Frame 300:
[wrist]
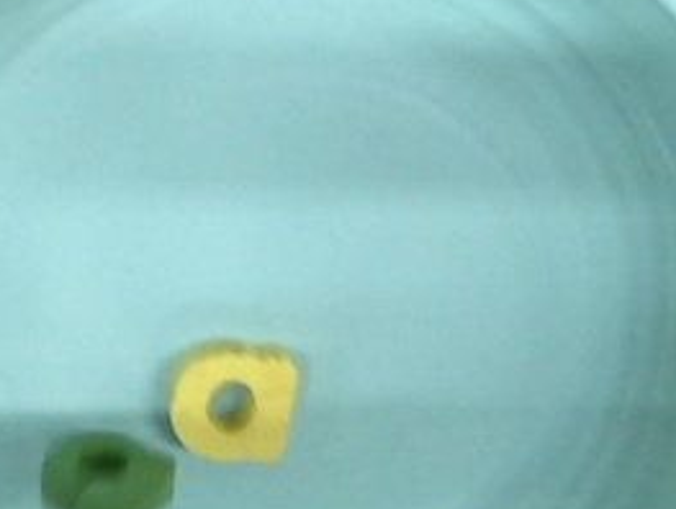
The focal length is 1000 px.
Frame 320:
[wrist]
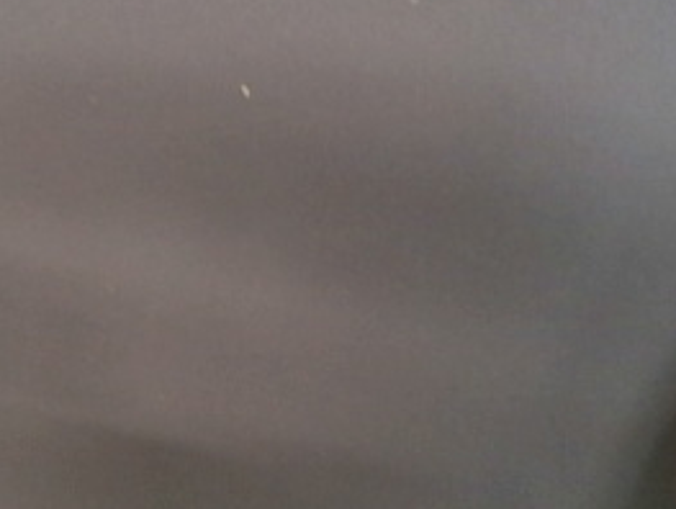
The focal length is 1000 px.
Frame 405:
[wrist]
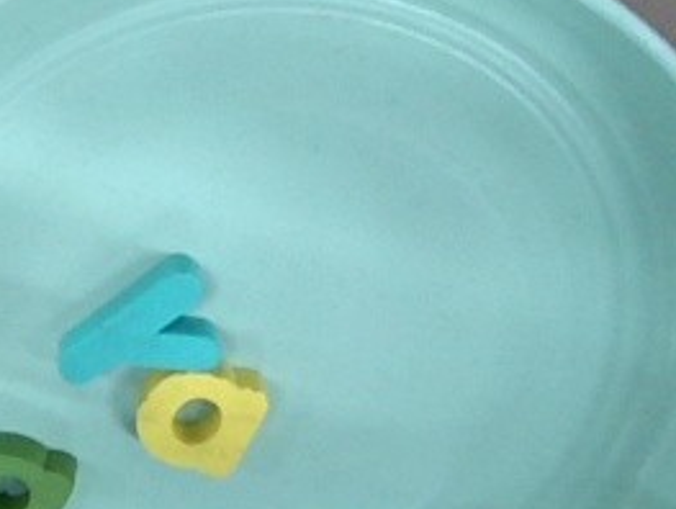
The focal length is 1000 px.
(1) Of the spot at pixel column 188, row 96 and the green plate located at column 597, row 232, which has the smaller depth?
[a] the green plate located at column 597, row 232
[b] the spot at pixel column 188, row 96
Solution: b
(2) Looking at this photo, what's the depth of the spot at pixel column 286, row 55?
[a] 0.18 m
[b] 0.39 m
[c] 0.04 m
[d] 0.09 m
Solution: a
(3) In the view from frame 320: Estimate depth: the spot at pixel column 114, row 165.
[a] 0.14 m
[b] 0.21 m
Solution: b
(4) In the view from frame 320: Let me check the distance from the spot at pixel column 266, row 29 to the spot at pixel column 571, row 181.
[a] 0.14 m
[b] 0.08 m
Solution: b
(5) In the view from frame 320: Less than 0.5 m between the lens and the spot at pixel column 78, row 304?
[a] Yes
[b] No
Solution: a
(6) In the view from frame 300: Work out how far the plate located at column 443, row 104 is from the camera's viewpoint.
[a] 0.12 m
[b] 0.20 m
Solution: b
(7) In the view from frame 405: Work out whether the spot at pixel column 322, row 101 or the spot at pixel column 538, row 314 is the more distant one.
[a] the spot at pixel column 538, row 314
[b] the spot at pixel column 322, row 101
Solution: a
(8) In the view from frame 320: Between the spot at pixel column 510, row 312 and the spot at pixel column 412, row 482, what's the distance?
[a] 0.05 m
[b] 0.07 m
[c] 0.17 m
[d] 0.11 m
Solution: a
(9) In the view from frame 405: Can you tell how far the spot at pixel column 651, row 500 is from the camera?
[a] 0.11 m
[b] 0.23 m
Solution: b
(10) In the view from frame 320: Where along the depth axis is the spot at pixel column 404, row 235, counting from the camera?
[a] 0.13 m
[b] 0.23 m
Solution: b
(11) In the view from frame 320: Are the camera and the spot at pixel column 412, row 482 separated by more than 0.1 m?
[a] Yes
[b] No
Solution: a
